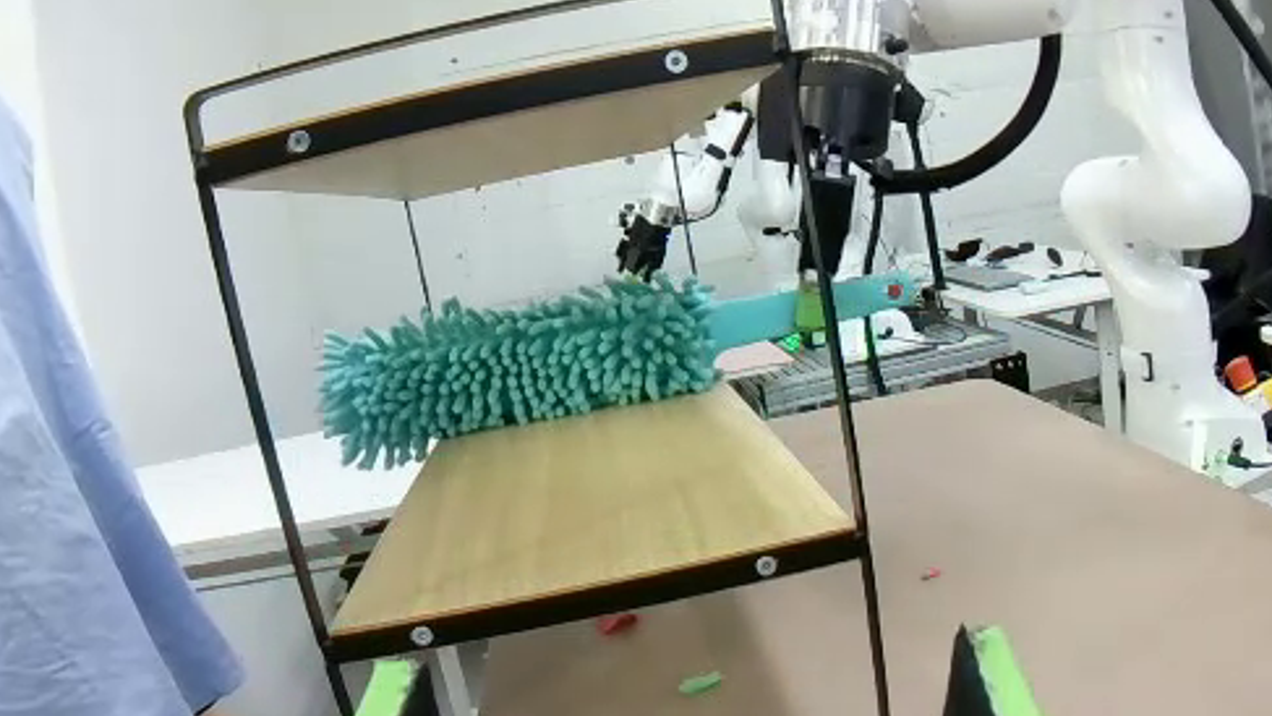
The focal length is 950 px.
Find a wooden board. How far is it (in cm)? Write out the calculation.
Position in the image: (625, 497)
Edge pixels: (375, 553), (805, 470)
Size in pixels = sqrt((805 - 375)^2 + (553 - 470)^2) = 438 px
Physical size: about 19.2 cm
Depth = focal length * physical size / size in pixels = 950 * 19.2 / 438 = 41.6 cm
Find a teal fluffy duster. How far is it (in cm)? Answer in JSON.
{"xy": [468, 369], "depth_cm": 61.9}
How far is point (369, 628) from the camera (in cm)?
32.6
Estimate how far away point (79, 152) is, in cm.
187.4
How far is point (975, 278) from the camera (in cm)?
253.6
